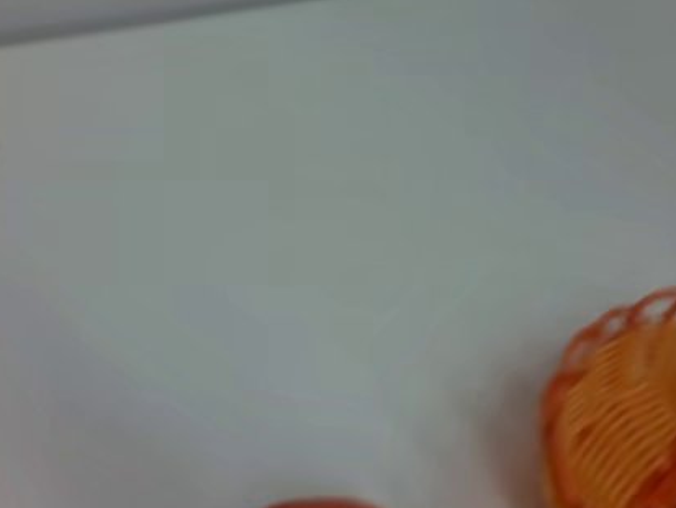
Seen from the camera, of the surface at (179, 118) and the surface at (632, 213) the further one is the surface at (632, 213).
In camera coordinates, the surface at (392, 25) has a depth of 57 cm.
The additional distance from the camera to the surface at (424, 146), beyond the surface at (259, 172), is 7 cm.
